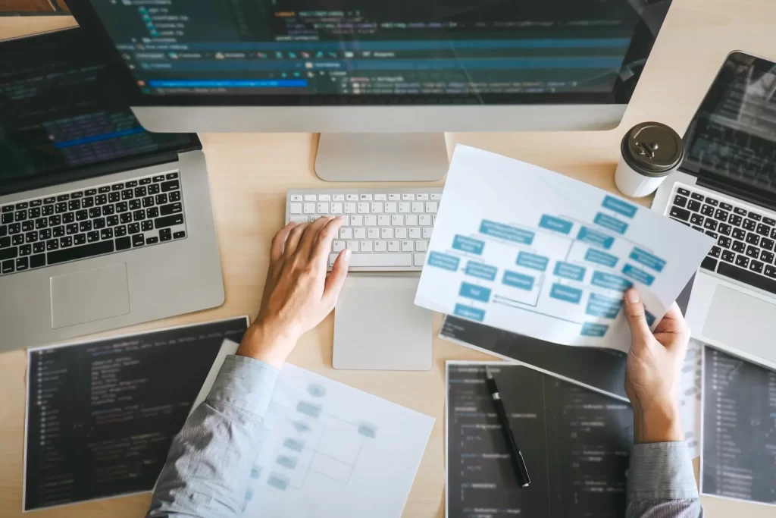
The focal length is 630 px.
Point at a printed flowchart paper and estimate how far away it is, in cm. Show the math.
Pixel: (550, 252)
Edges: (433, 233), (689, 276)
Size in pixels = sqrt((689 - 433)^2 + (276 - 233)^2) = 260 px
Physical size ≈ 31.0 cm
Depth = focal length * physical size / size in pixels = 630 * 31.0 / 260 = 75.1 cm
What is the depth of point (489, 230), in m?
0.753
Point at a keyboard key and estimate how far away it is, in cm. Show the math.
Pixel: (377, 260)
Edges: (329, 259), (411, 260)
Size in pixels = sqrt((411 - 329)^2 + (260 - 259)^2) = 82 px
Physical size ≈ 10.7 cm
Depth = focal length * physical size / size in pixels = 630 * 10.7 / 82 = 82.2 cm
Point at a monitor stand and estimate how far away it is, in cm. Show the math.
Pixel: (382, 156)
Edges: (315, 158), (445, 156)
Size in pixels = sqrt((445 - 315)^2 + (158 - 156)^2) = 130 px
Physical size ≈ 18.0 cm
Depth = focal length * physical size / size in pixels = 630 * 18.0 / 130 = 87.2 cm
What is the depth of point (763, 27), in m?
0.922
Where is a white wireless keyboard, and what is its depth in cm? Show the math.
Pixel: (373, 223)
Edges: (286, 205), (430, 235)
Size in pixels = sqrt((430 - 286)^2 + (235 - 205)^2) = 147 px
Physical size ≈ 19.5 cm
Depth = focal length * physical size / size in pixels = 630 * 19.5 / 147 = 83.6 cm
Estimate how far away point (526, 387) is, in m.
0.794
